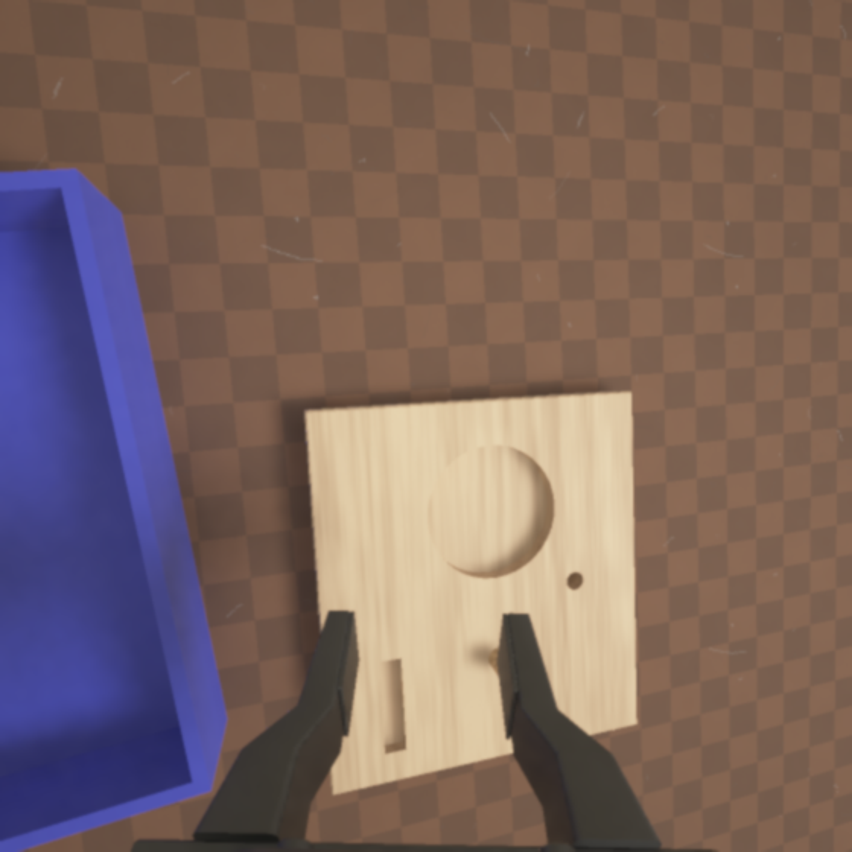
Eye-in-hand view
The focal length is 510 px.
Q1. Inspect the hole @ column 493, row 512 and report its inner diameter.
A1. 0.047 m

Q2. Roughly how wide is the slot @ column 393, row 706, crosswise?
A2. 0.008 m

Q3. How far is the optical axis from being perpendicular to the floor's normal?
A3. 76°

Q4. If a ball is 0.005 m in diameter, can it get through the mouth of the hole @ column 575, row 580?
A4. yep

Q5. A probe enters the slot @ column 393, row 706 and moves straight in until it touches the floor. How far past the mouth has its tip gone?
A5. 0.004 m

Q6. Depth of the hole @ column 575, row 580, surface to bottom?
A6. 0.008 m

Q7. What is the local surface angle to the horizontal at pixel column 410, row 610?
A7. 0°

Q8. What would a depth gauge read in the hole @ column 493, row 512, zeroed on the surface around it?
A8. 0.006 m

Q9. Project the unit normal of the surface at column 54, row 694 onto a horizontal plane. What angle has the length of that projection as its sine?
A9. 0°

